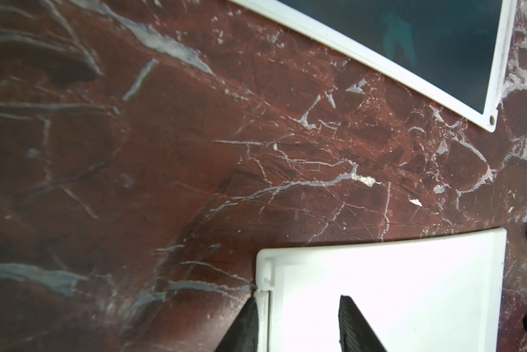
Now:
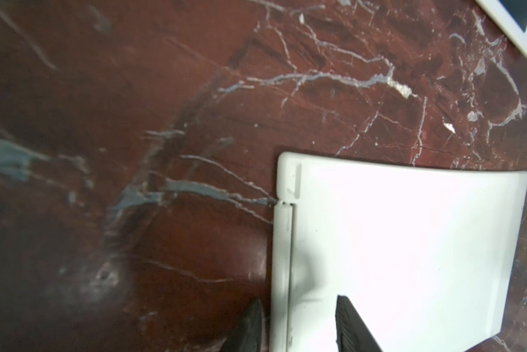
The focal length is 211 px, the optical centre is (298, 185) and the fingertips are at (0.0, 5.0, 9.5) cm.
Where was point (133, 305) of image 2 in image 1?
out of view
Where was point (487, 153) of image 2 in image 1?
[458, 217]
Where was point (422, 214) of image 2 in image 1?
[393, 282]
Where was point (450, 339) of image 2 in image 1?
out of view
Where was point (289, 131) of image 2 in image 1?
[266, 231]
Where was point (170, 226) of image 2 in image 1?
[171, 316]
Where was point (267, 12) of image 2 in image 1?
[248, 148]
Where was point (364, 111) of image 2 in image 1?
[332, 204]
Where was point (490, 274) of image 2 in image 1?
[475, 330]
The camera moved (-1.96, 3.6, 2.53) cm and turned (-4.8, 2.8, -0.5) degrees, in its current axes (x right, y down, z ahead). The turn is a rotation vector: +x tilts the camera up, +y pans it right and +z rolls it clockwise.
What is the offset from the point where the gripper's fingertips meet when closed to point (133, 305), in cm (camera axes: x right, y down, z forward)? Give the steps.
Same point in image 1: out of view, so can't triangulate
Depth ~ 7.6 cm
Right of the camera ~ -6.0 cm
Down from the camera ~ 4.0 cm
From the fingertips = (right, down, depth) - fingertips = (-6.0, 4.0, 7.6) - (0.0, 5.0, 9.5) = (-6.0, -1.0, -1.9) cm
Between the fingers? no
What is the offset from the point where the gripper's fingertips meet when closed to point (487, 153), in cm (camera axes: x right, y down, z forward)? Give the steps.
Same point in image 1: (458, 217)
Lens distortion: small, but non-square pixels can throw off triangulation
Depth ~ 16.9 cm
Right of the camera ~ 15.2 cm
Down from the camera ~ -2.4 cm
From the fingertips = (right, down, depth) - fingertips = (15.2, -2.4, 16.9) - (0.0, 5.0, 9.5) = (15.2, -7.4, 7.4) cm
Between the fingers? no
